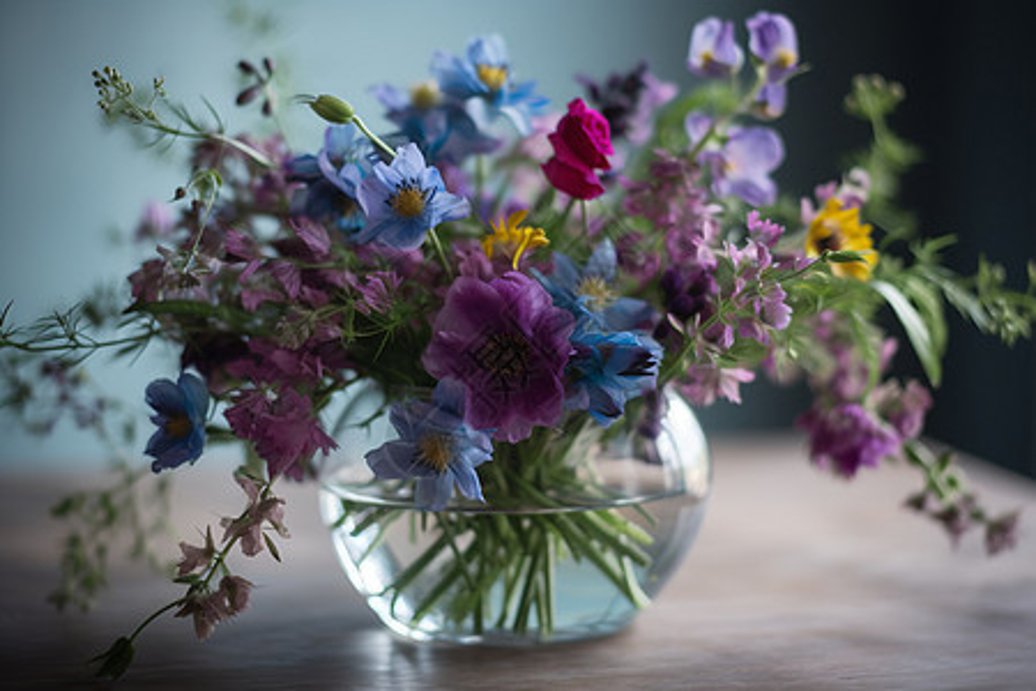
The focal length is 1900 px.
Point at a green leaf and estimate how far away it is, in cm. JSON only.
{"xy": [912, 330], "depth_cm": 83.0}
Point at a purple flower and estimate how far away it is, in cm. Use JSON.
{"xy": [503, 353], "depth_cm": 74.2}
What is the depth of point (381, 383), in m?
0.852
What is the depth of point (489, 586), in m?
0.835
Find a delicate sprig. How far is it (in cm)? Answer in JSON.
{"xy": [201, 581], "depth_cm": 74.6}
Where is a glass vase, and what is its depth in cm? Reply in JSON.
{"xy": [528, 530], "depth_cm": 83.9}
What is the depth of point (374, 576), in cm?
84.8
